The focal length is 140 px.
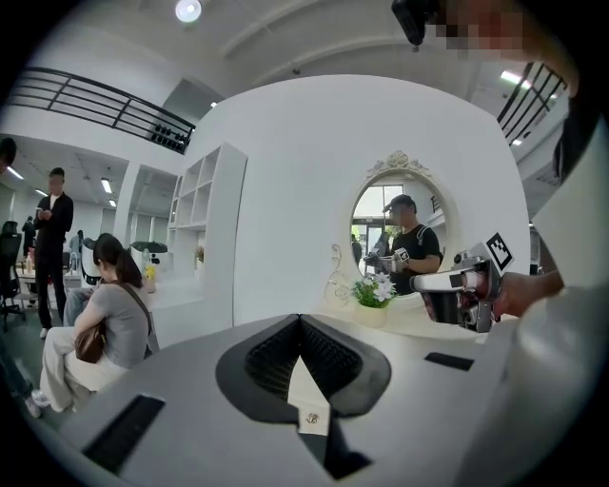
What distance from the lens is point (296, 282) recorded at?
78.8 cm

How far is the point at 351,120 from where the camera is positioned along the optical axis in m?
0.71

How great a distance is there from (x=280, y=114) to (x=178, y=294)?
65.53 inches

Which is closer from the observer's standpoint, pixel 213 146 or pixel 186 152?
pixel 213 146

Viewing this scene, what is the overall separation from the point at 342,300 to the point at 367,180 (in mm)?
587

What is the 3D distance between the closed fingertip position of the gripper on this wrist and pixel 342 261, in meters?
0.58

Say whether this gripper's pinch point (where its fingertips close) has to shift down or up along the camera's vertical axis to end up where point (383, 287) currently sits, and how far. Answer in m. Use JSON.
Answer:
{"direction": "down", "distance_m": 0.107}

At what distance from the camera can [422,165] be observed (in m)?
0.50

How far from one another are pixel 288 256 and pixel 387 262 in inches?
20.52

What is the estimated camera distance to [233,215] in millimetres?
1050

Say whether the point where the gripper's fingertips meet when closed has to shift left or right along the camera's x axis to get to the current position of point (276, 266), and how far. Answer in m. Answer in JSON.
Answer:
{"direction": "left", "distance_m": 0.165}

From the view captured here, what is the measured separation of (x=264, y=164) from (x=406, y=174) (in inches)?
37.50

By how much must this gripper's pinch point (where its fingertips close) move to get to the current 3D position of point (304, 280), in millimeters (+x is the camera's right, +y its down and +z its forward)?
(8, 146, 649)

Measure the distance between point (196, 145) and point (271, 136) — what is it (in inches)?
84.25

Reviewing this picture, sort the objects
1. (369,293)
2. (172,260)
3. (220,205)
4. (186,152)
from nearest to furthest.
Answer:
(369,293)
(220,205)
(172,260)
(186,152)

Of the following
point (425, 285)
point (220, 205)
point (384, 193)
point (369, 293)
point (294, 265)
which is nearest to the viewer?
point (425, 285)

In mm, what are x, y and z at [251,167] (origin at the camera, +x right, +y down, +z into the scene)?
(-415, -624, 1073)

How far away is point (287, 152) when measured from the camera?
90.3 cm

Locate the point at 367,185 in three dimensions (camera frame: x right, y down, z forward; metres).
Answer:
(0.318, -0.282, 0.630)

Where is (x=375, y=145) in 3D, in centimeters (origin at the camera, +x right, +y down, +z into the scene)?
(39.3, -52.7, 63.3)

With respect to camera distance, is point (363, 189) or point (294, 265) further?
point (294, 265)

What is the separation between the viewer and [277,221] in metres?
0.89

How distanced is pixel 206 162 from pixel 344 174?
1.17 meters

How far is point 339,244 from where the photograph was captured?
0.67 m

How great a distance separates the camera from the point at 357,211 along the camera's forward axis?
0.66m

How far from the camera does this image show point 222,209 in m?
0.96

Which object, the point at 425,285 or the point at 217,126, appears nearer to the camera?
the point at 425,285
